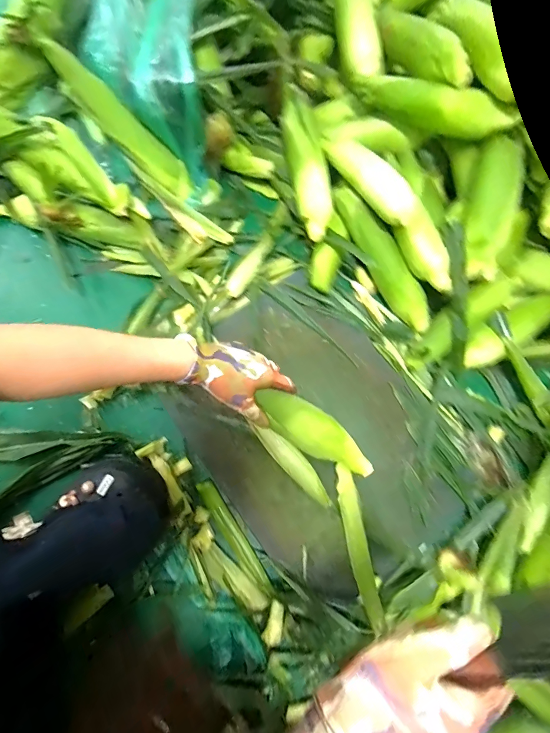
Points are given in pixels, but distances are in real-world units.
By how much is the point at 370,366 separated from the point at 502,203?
27.1cm

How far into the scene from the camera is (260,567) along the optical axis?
1.665ft

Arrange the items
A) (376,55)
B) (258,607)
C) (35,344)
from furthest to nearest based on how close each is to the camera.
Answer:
(376,55)
(258,607)
(35,344)

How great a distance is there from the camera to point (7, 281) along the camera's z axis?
590mm

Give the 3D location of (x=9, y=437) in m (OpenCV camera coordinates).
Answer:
(-0.379, 0.101, 0.519)

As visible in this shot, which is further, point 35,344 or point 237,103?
point 237,103

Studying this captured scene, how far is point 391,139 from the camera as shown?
0.557 meters

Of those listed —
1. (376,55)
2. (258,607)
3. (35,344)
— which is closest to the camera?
(35,344)

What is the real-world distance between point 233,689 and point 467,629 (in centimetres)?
37.5

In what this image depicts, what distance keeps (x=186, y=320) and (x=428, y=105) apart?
44.1 centimetres

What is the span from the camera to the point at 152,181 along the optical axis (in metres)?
0.563

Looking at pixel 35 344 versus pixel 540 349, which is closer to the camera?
pixel 35 344

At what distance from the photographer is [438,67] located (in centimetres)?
48.5

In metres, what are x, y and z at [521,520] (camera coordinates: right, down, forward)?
(0.336, 0.210, 0.496)

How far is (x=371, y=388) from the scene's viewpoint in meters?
0.554

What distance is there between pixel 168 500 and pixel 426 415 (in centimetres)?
38.6

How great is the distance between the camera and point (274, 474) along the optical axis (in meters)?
0.509

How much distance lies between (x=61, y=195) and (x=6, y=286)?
180 millimetres

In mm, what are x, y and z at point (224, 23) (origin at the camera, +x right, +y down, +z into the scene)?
(-72, -485, 514)

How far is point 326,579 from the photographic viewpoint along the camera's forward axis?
486 millimetres

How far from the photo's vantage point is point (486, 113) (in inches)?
18.37

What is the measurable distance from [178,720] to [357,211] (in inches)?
28.38

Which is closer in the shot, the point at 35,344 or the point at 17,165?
the point at 35,344
